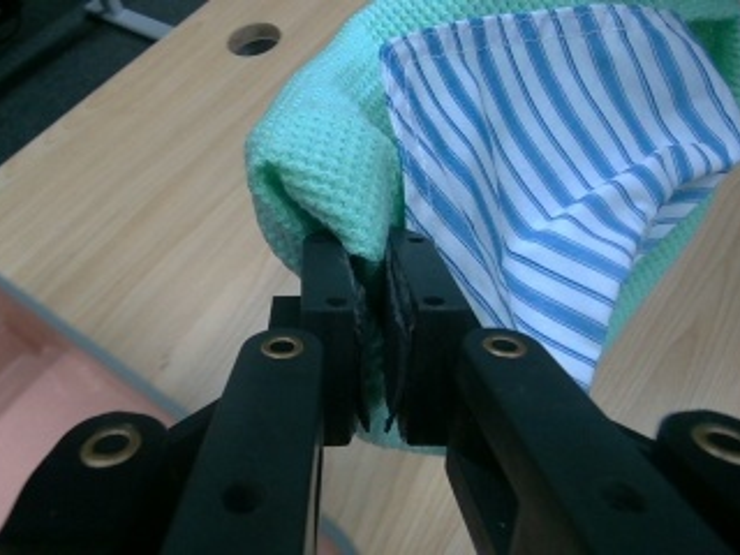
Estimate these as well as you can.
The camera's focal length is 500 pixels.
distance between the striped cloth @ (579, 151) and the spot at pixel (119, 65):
173 centimetres
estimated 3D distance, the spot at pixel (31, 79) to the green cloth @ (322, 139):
187 centimetres
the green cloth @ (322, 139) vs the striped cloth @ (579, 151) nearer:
the green cloth
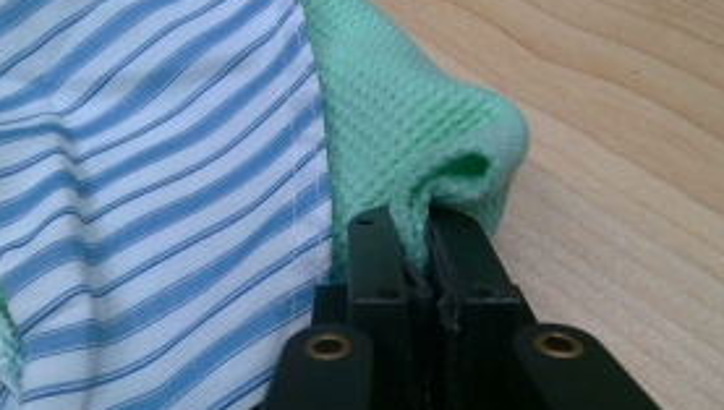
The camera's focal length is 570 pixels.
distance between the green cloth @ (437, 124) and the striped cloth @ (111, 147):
7 centimetres
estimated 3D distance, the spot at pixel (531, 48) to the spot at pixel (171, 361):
12 centimetres
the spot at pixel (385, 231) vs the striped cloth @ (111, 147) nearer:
the spot at pixel (385, 231)
